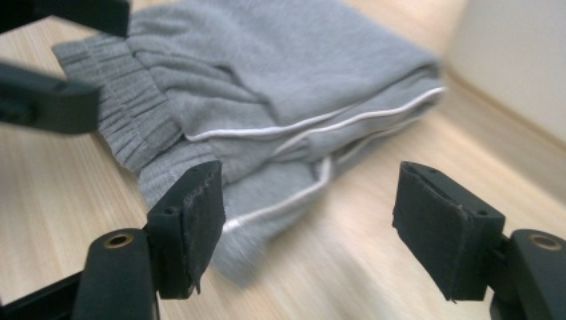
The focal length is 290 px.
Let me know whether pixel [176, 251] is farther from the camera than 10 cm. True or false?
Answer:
false
